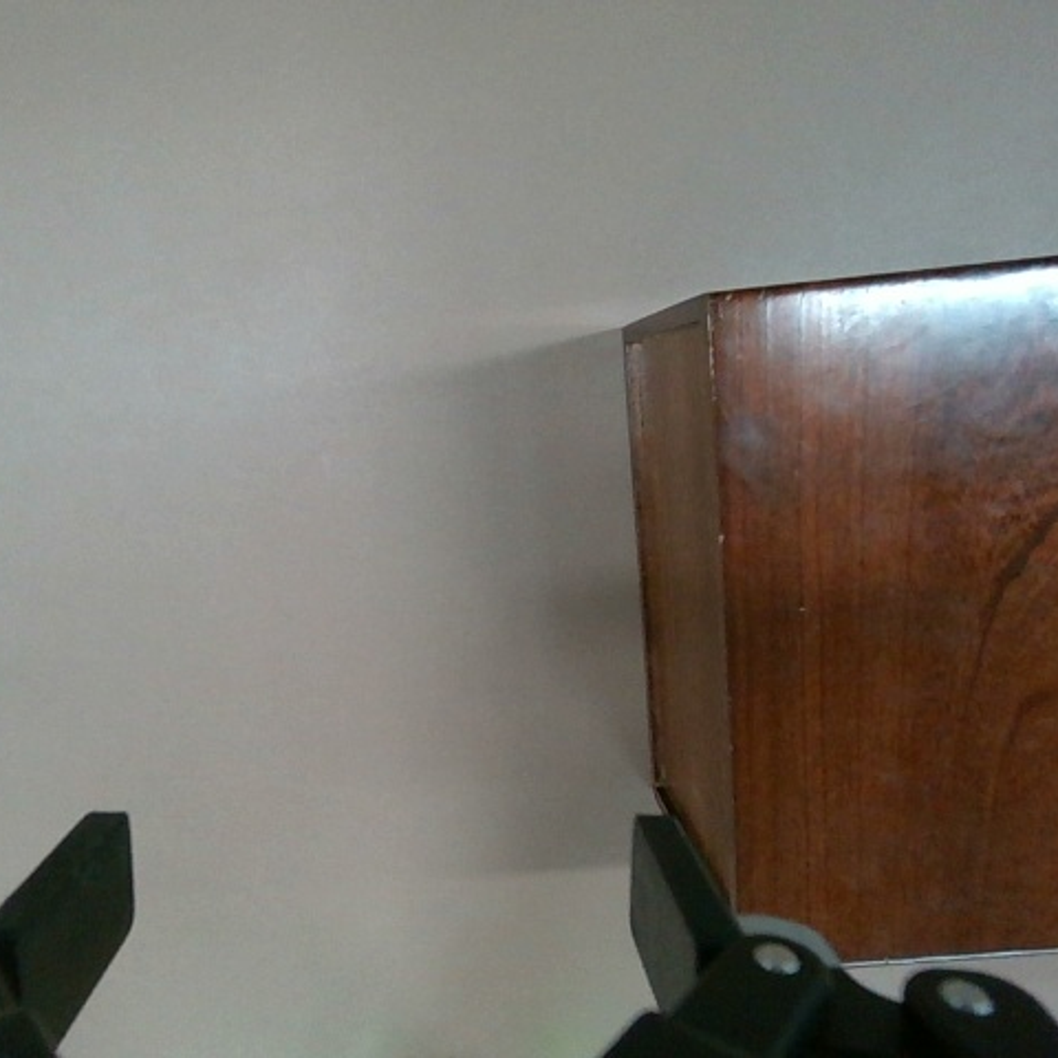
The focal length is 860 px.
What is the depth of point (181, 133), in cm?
58.3
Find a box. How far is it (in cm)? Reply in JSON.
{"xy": [913, 596], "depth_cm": 40.4}
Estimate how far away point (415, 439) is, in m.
0.61
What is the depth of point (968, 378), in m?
0.39
